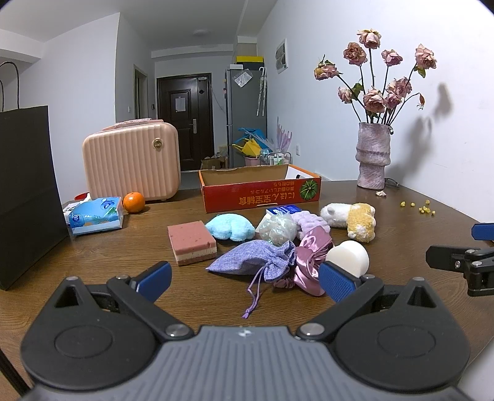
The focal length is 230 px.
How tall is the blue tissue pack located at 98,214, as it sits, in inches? 2.5 inches
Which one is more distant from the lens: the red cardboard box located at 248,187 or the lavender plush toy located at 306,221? The red cardboard box
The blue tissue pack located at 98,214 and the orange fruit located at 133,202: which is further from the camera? The orange fruit
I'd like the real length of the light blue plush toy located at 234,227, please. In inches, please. 3.7 inches
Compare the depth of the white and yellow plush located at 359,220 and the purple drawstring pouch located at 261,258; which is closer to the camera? The purple drawstring pouch
